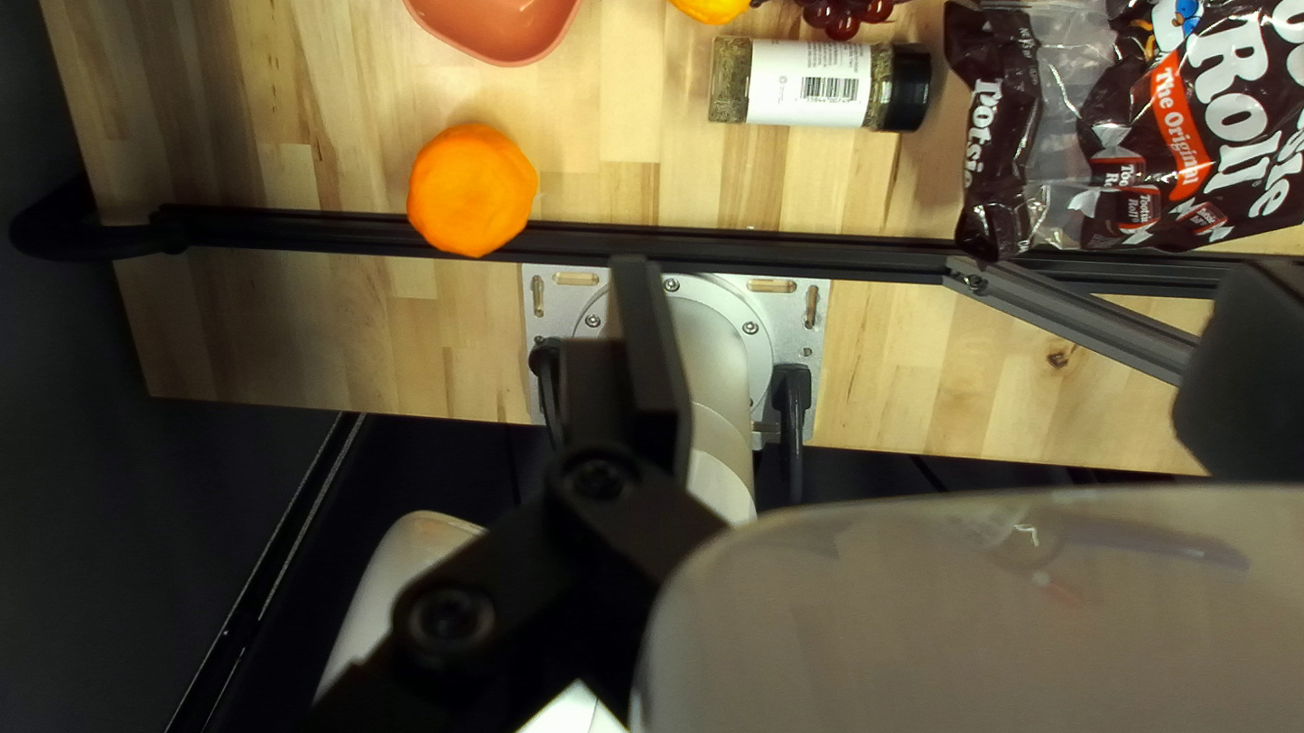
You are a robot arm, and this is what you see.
<question>If the spice jar were knocked directly away from the orange at (473, 189), would it slide toward the right or left edge of the picture? Return JSON.</question>
<answer>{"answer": "right"}</answer>
<question>Suppose wrapping paper unrolled sideways across the frame reached the spice jar first and the orange at (473, 189) second. Which edge, right or left, did it start at? Return JSON.</question>
<answer>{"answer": "right"}</answer>
<question>With the gripper at the image centre, which of its sides is less likely to bump the candy bag at (1206, 89), right or left? Return JSON.</question>
<answer>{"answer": "left"}</answer>
